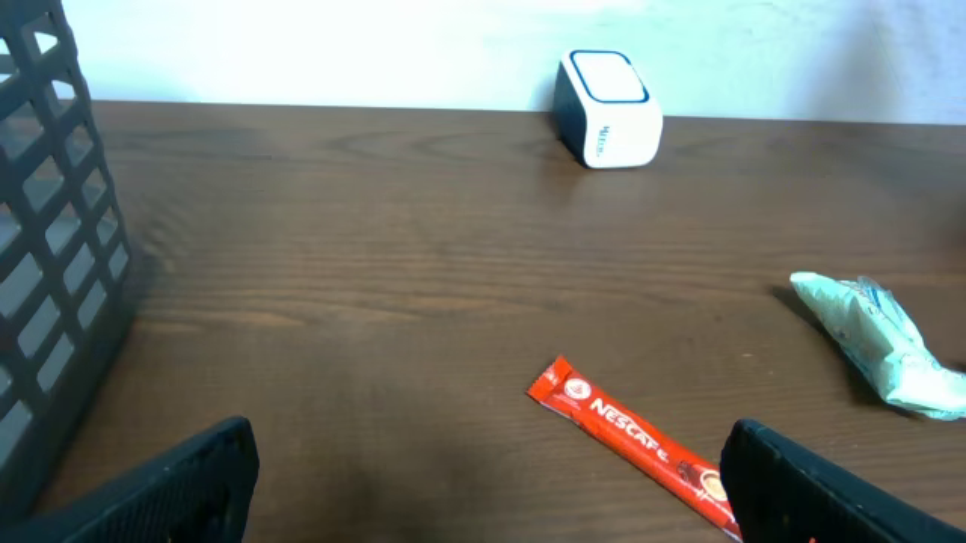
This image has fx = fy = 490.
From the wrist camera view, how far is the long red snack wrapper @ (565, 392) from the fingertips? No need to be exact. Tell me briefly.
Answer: Close to 8 inches.
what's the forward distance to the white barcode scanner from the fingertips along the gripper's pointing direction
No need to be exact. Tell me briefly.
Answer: Roughly 17 inches ahead of the tips.
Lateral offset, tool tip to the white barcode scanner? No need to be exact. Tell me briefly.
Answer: 5 inches right, more or less.
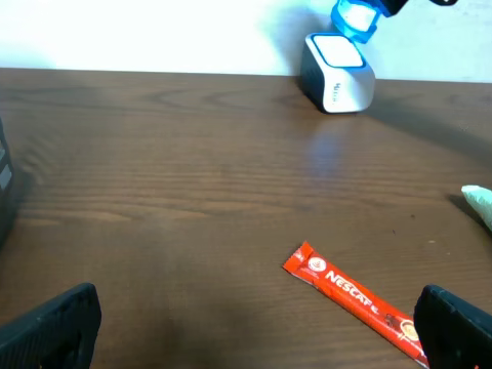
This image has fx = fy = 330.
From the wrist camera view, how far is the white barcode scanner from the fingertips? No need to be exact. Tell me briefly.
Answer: Close to 18 inches.
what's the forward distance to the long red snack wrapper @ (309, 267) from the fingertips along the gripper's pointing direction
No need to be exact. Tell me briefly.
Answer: Roughly 6 inches ahead of the tips.
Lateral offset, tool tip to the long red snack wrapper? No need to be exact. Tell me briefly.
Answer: 2 inches right, more or less.
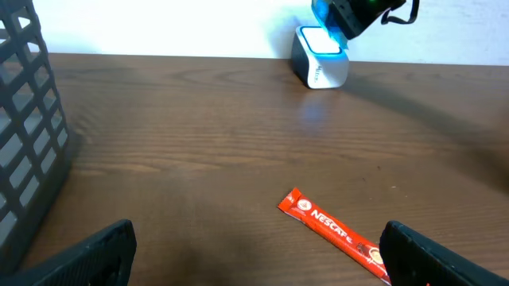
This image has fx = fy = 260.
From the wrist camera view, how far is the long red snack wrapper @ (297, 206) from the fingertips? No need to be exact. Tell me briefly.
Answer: Close to 8 inches.
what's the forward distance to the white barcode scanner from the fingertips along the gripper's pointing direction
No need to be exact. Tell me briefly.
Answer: Roughly 17 inches ahead of the tips.
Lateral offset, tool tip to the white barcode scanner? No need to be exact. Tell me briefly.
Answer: 5 inches right, more or less.
